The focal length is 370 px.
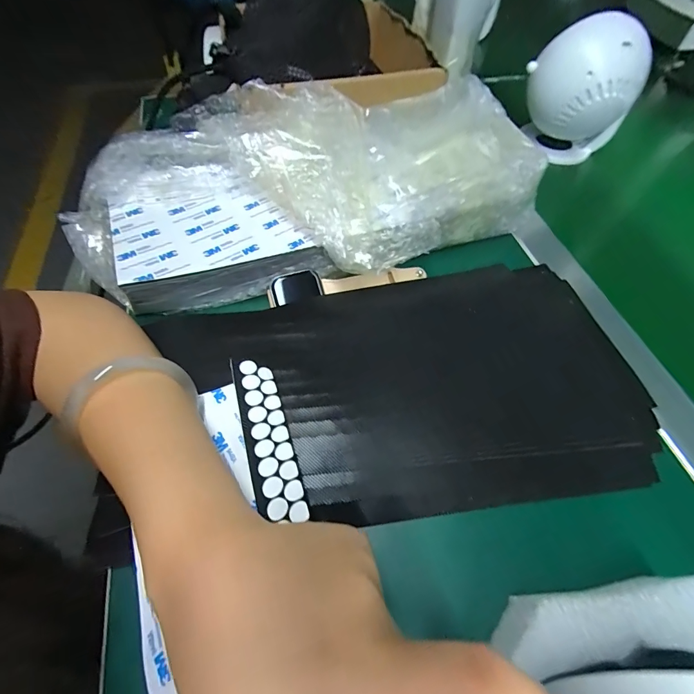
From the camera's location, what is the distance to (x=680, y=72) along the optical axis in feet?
1.948

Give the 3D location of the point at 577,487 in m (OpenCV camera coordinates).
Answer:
(0.140, 0.085, 0.223)

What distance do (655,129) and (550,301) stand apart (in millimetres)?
611

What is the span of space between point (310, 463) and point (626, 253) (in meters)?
0.871

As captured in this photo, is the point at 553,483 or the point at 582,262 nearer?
the point at 553,483

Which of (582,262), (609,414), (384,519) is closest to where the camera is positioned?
(384,519)

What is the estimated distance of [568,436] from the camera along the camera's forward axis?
0.784 feet

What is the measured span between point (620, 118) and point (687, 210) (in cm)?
43.3

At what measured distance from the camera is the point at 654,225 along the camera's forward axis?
0.724 metres

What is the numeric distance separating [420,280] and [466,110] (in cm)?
16.7

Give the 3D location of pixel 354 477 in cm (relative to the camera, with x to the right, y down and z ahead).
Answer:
(0.4, 7.8, 21.9)

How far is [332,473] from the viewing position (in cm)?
21.9

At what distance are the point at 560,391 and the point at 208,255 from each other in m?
0.271

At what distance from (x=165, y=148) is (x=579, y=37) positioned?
40.3cm

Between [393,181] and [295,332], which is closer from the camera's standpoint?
[295,332]

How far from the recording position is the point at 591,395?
0.260 metres

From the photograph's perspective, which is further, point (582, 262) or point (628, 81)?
point (582, 262)

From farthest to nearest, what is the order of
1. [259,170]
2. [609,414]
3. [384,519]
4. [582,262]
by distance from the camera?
1. [582,262]
2. [259,170]
3. [609,414]
4. [384,519]

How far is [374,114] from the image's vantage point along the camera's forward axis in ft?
1.102

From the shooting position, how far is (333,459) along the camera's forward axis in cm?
22.2

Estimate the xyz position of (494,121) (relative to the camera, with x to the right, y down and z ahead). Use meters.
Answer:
(0.128, -0.196, 0.322)

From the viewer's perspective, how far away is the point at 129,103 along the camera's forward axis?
0.368 meters

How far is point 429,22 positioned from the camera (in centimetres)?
43.4
